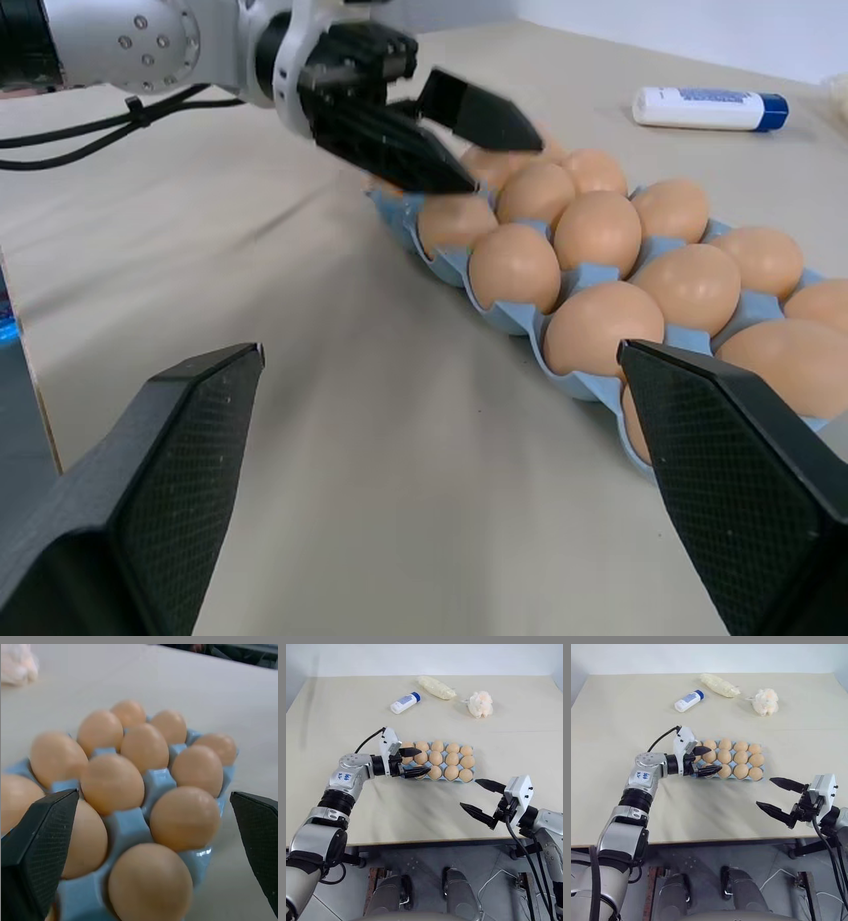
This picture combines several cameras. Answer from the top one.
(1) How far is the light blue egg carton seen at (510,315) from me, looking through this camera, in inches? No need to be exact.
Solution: 9 in
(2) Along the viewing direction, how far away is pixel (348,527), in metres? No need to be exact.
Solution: 0.19 m
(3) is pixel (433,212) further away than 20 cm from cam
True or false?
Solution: true
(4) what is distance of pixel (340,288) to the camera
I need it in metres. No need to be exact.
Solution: 0.30 m
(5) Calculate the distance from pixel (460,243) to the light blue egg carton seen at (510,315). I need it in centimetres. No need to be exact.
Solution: 6 cm
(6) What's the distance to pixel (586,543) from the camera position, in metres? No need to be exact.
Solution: 0.18 m
